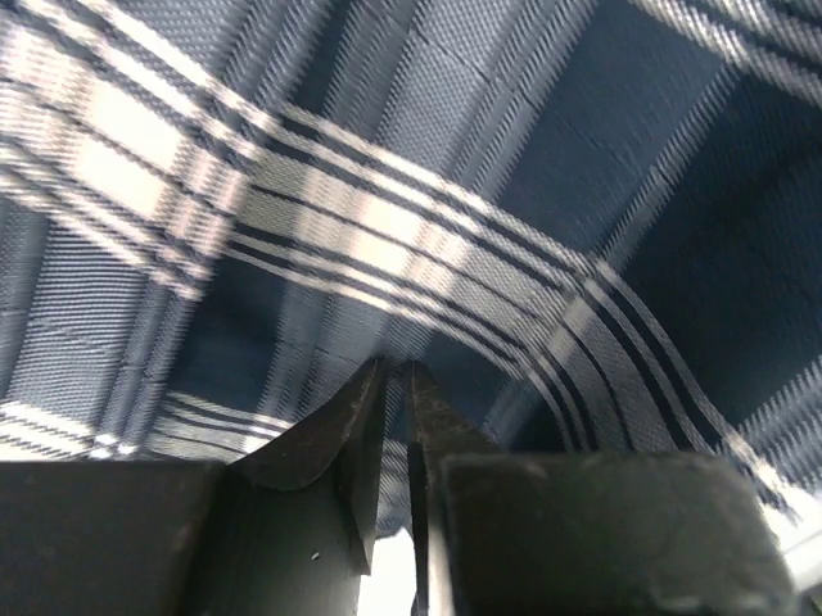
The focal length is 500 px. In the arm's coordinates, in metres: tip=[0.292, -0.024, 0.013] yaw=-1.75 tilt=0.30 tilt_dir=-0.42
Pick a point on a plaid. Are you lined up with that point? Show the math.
Plaid: pixel (549, 202)
Where the gripper would land: (390, 368)
Gap right in the picture: about 0.043 m
Gap up in the picture: about 0.047 m
Picture right, in the arm's axes = (cos(yaw), sin(yaw)) = (cos(-1.75), sin(-1.75)) = (-0.178, -0.984)
Picture up, in the arm's axes = (-sin(yaw), cos(yaw)) = (0.984, -0.178)
Move = gap right * picture right + gap up * picture up = 0.043 * (-0.178, -0.984) + 0.047 * (0.984, -0.178) = (0.039, -0.051) m
Target = tip + move = (0.292, -0.024) + (0.039, -0.051) = (0.331, -0.075) m
Length of the move = sqrt(0.039^2 + (-0.051)^2) = 0.064 m
Lined up (within 0.02 m)? 0.064 >= 0.02, so no
